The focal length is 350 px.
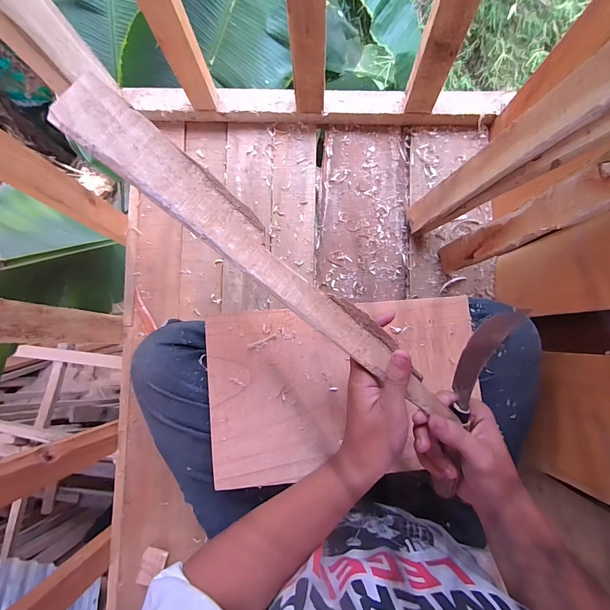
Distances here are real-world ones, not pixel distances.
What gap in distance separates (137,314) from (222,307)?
16.8 centimetres

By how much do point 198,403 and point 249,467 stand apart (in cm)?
10.0

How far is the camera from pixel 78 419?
1694 millimetres

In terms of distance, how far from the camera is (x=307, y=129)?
687 mm

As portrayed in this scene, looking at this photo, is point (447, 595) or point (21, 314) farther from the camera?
point (21, 314)

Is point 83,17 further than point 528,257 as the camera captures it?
Yes

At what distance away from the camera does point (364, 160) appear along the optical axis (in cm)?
68.3

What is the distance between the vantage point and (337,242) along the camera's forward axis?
2.210 feet

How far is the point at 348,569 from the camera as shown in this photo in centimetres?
32.4

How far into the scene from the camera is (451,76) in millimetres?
2327

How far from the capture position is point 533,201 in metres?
0.424

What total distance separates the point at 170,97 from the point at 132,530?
818mm

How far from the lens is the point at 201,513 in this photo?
1.561ft

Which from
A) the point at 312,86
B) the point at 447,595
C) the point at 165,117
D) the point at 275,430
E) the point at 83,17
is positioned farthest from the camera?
the point at 83,17

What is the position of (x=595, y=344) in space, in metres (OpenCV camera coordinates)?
(0.384, 0.053, 0.458)

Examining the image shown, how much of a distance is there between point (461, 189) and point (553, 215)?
14.0 cm

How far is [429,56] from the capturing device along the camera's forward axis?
1.730 feet

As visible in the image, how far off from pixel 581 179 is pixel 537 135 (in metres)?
0.067

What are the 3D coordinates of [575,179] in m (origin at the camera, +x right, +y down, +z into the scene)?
(0.286, -0.133, 0.367)

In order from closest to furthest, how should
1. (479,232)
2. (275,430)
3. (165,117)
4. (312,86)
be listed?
(275,430) < (479,232) < (312,86) < (165,117)

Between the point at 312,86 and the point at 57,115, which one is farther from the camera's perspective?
the point at 312,86

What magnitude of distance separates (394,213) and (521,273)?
244mm

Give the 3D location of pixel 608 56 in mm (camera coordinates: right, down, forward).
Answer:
(274, -224, 314)
